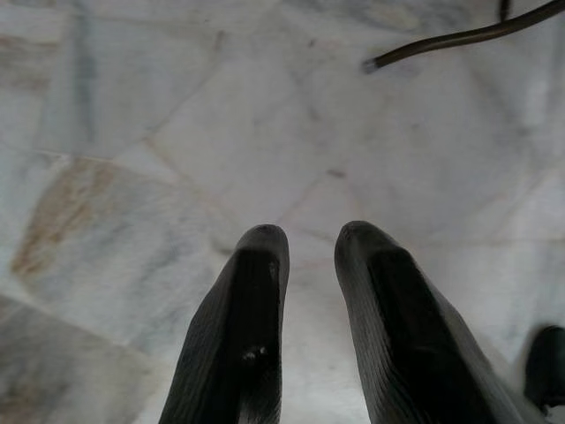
Please report the distance between the lens and the spot at pixel (172, 238). [centimetres]
76.9
Estimate the camera's range to the spot at pixel (259, 89). [centimetres]
82.1
Please give distance of the spot at pixel (393, 128) from the spot at pixel (172, 238). [centimetres]
53.5
What distance is the spot at pixel (164, 225) from the camera at? [centimetres]
78.1
How far does the spot at pixel (71, 129) sit from the spot at pixel (199, 158)? [centimetres]
33.2
Find the depth of the spot at pixel (415, 237). [centimetres]
72.3
What's the camera depth reading for the spot at pixel (199, 158)? [centimetres]
80.9
Report the depth value at the spot at pixel (393, 128). [centimetres]
78.6
